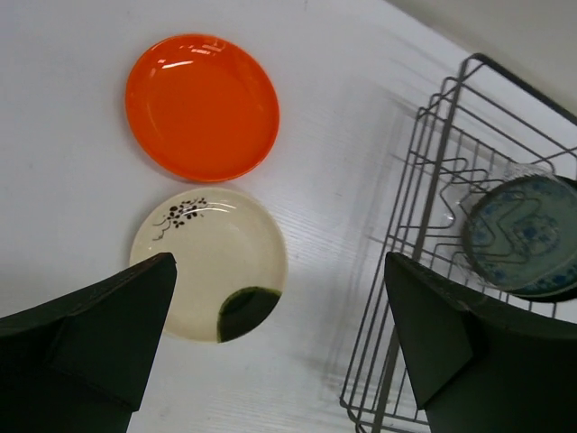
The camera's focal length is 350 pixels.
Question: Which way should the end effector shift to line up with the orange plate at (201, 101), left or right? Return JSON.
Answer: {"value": "left"}

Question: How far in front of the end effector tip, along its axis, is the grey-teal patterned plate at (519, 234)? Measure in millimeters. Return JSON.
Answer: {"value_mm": 174}

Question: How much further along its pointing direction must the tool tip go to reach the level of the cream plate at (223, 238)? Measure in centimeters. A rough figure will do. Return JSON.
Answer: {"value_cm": 13}

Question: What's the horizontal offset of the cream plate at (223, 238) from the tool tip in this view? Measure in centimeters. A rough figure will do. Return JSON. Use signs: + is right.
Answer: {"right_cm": -6}

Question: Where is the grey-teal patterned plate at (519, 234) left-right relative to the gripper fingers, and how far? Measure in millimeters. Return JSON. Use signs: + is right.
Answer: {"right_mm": 285}

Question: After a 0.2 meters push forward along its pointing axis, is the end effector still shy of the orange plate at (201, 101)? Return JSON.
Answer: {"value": true}

